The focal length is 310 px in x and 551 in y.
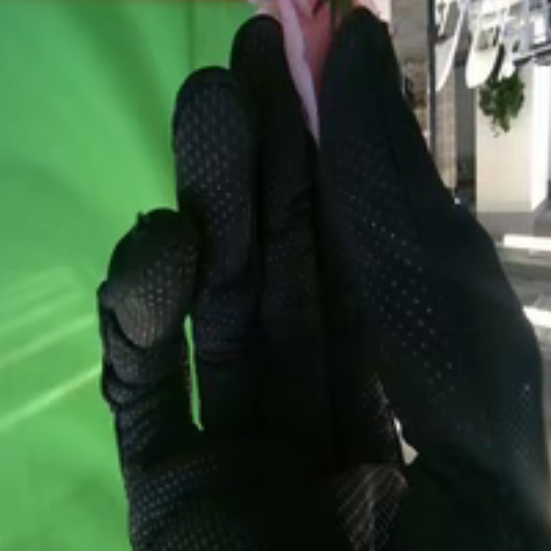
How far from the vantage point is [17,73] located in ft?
3.00

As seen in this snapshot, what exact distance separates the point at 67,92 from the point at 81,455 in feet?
2.27

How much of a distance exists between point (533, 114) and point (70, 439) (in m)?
5.25

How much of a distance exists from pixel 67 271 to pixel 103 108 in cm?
33.4

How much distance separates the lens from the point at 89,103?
1.04 metres

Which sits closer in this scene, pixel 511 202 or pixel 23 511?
pixel 23 511

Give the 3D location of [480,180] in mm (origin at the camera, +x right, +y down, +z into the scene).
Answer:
(3040, -793, 4589)

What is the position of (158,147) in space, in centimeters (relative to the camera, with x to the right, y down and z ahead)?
(-44.9, -27.6, 118.1)

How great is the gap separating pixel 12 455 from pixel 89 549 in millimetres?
317

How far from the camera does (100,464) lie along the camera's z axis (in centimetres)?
111.1

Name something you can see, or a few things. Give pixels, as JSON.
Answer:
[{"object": "pink flower", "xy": [298, 42]}]

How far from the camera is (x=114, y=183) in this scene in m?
1.11

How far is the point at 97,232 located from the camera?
108.5 centimetres

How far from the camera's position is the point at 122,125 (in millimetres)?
1105

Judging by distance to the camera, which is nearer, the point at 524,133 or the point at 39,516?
the point at 39,516

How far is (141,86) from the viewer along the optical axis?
110.2 centimetres

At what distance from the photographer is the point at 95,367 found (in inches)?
42.83
